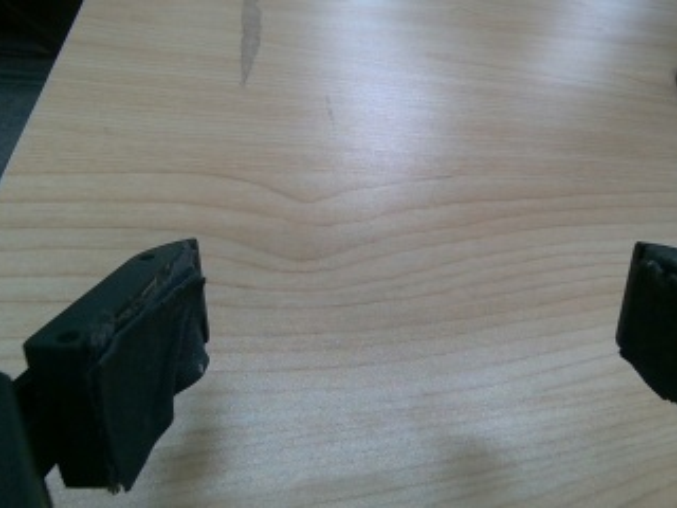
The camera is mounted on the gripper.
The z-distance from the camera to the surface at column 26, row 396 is 6.4 cm.
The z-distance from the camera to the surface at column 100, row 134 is 16.4 cm.
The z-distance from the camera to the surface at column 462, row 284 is 14.4 cm.
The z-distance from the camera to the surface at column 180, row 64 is 19.7 cm.
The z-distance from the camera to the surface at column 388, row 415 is 11.5 cm.
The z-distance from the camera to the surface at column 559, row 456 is 11.3 cm.
